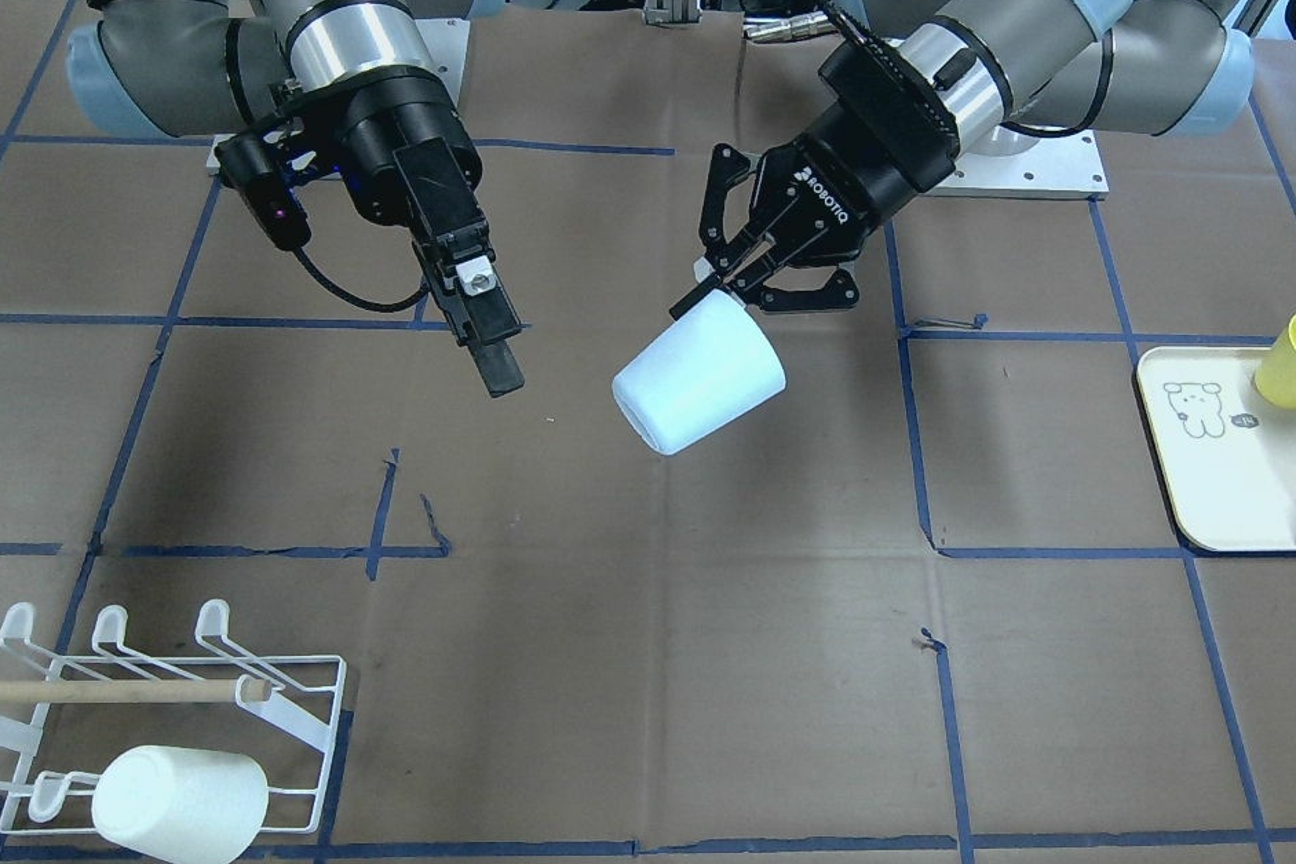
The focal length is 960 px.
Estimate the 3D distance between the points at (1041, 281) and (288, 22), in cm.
76.3
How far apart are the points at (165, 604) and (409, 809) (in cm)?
28.0
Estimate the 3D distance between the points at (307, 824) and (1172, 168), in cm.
109.2
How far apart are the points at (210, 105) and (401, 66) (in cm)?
19.1
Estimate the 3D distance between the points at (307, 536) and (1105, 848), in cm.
71.3
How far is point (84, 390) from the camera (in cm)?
90.7
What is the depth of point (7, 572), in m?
0.820
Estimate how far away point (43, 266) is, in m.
0.981
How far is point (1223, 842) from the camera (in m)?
0.757
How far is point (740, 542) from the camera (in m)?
0.863
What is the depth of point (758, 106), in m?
1.132
